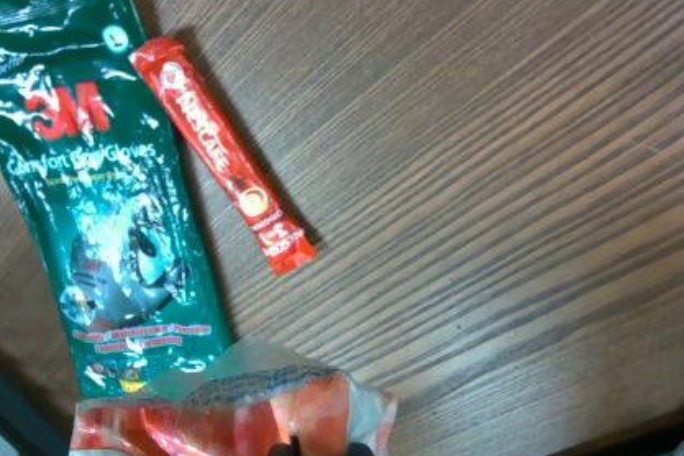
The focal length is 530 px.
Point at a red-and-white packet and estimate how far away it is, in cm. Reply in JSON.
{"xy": [158, 59], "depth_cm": 29.8}
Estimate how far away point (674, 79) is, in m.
0.243
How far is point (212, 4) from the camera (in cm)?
28.6
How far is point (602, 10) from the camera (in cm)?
23.9
